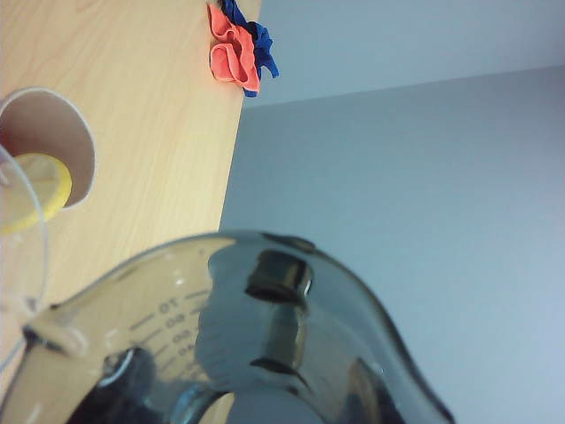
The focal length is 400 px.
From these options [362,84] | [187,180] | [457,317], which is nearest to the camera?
[187,180]

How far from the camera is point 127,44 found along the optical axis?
0.48 meters

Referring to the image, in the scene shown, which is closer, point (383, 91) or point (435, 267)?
point (435, 267)

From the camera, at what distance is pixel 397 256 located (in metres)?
1.66

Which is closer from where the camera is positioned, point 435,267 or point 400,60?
point 435,267

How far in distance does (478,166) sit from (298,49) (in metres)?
1.01

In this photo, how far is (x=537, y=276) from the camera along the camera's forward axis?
1.44 meters

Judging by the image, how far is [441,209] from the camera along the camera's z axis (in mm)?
1695

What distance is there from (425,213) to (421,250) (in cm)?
17.0

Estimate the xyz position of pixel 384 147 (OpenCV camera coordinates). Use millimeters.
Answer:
(495, -315, 1958)

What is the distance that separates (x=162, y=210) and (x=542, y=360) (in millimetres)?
1361

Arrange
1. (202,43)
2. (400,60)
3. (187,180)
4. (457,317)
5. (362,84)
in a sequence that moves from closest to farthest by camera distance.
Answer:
(187,180) → (202,43) → (457,317) → (400,60) → (362,84)

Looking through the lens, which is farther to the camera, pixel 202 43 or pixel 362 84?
pixel 362 84

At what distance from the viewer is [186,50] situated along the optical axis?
62.5 cm

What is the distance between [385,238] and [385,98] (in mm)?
823

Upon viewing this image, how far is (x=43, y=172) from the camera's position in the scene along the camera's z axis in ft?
0.75

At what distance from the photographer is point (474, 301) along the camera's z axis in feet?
4.82

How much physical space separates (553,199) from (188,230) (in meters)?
1.52

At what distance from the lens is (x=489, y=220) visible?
5.255 ft

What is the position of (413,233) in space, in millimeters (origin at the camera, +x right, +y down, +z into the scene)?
(547, 89, 1681)

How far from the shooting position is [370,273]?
1656 millimetres

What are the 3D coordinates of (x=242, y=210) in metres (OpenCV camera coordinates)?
(-0.200, -0.009, 2.040)

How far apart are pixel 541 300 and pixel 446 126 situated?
876 mm
